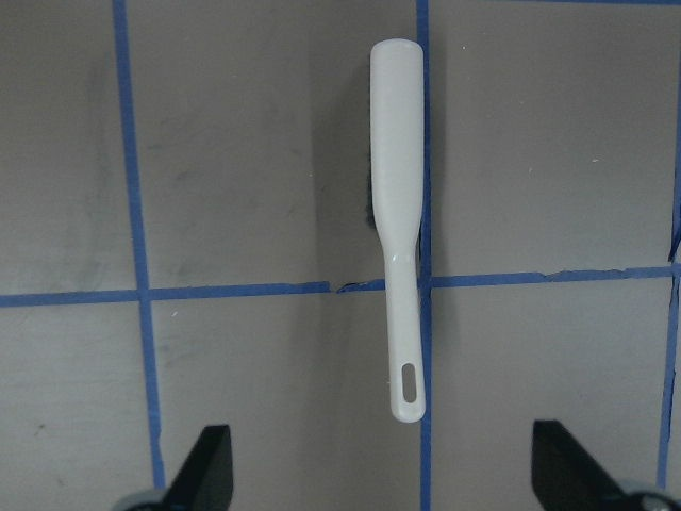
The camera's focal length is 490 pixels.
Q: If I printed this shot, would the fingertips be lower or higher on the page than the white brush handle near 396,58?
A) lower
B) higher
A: A
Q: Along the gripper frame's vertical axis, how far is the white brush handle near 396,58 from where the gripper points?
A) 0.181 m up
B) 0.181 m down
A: A
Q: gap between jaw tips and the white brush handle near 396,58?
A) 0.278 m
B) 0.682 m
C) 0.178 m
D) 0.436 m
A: A
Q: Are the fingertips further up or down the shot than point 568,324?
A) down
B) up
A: A
